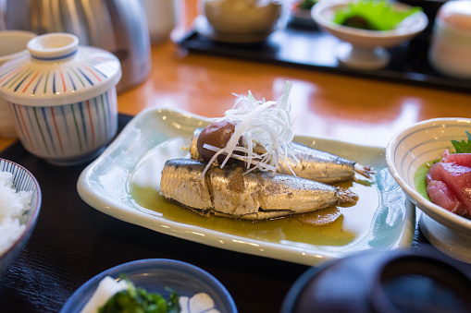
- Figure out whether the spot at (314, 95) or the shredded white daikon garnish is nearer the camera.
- the shredded white daikon garnish
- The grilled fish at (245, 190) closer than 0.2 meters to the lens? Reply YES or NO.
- NO
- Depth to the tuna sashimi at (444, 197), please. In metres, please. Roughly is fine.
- 0.37 meters
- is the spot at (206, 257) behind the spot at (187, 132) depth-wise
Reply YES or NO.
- NO
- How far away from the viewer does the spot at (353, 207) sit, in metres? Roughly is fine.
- 0.40 meters
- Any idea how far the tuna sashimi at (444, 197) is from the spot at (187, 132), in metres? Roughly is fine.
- 0.20 meters
